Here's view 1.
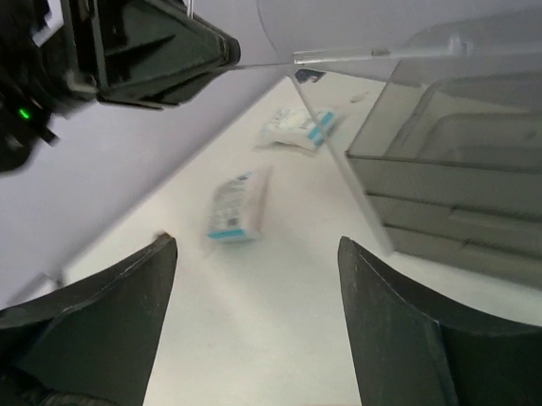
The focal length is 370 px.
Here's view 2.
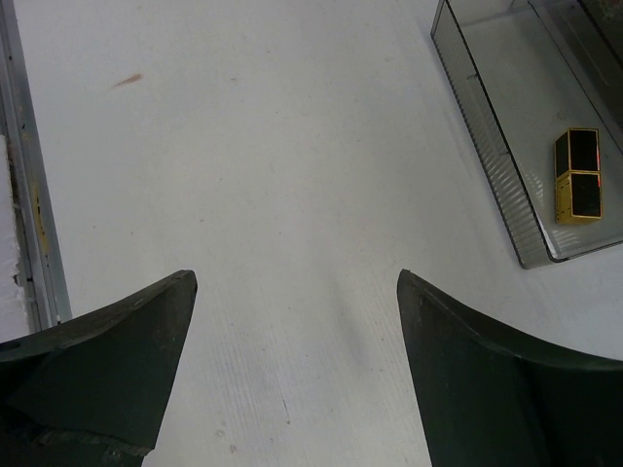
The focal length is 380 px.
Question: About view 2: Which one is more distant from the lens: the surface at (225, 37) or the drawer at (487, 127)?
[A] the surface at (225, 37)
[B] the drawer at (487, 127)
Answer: A

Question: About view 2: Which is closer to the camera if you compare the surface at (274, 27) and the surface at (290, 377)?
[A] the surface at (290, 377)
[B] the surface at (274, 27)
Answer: A

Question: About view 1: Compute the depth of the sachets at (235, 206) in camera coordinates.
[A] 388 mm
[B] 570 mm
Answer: B

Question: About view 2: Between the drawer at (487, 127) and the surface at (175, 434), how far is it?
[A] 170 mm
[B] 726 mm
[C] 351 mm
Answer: C

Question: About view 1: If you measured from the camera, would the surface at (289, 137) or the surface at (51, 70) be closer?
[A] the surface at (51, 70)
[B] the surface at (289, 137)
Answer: A

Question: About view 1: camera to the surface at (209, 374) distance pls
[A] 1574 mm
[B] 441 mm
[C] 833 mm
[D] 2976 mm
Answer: B

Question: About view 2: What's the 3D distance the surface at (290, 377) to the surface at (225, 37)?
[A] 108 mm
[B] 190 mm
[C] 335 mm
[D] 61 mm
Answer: C

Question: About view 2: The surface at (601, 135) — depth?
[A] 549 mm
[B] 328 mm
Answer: B

